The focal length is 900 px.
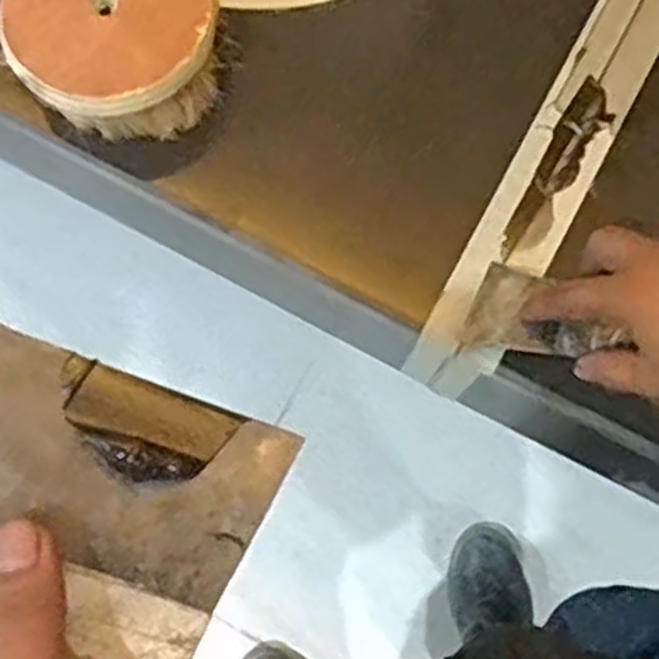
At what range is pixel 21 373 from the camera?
25.3 cm

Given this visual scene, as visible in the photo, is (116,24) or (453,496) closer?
(116,24)

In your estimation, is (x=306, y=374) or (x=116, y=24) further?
(x=306, y=374)

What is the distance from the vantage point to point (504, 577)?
1271 millimetres

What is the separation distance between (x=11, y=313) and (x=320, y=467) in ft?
1.970

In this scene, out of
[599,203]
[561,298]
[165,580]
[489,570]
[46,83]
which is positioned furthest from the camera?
[489,570]

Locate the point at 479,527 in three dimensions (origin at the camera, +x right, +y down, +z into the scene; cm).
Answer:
(22.6, 29.8, 136.2)

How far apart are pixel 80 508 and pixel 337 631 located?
1.158 metres

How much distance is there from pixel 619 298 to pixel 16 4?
0.401 metres

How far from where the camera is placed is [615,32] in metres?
0.623

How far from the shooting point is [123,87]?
53.9 cm

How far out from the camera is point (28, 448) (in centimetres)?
24.9

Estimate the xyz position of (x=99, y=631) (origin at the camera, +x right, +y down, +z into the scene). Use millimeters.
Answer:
(-63, 83, 242)

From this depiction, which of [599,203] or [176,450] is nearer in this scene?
[176,450]

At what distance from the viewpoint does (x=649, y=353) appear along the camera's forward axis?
459 millimetres

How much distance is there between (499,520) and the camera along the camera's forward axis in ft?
4.478

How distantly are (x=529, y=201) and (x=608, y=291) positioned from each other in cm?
13.9

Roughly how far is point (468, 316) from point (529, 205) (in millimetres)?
87

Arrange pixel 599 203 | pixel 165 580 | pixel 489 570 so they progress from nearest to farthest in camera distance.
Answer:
pixel 165 580 < pixel 599 203 < pixel 489 570

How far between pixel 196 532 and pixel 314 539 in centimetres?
114.9

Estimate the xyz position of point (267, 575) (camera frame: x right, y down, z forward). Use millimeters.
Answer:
(-96, 380, 1369)

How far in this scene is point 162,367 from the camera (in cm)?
149.7

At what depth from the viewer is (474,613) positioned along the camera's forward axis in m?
1.262
